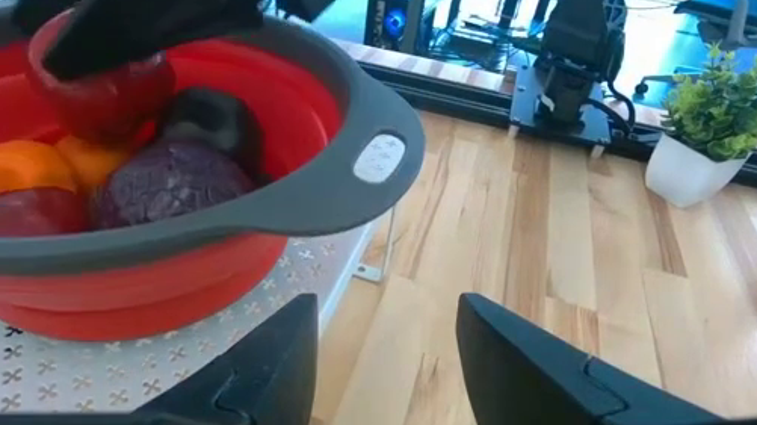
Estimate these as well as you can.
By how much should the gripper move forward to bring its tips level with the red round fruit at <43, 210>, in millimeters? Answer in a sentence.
Along the gripper's pointing direction, the red round fruit at <43, 210> lies ahead of the fingertips by 75 millimeters.
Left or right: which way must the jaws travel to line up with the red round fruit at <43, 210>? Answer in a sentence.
The red round fruit at <43, 210> is positioned to the gripper's left.
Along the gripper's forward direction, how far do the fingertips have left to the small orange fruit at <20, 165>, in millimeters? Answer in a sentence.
The forward distance from the fingertips along the approach axis to the small orange fruit at <20, 165> is 93 millimeters.
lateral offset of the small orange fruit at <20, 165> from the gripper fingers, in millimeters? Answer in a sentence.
Seen from the wrist camera, the small orange fruit at <20, 165> is offset from the fingertips by 142 millimeters left.
